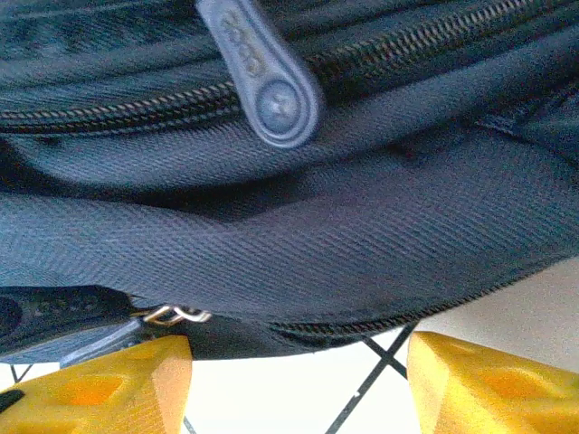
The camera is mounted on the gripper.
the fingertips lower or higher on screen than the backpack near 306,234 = lower
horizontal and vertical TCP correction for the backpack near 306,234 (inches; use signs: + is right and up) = [0.0, 1.6]
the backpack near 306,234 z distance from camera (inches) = 2.6
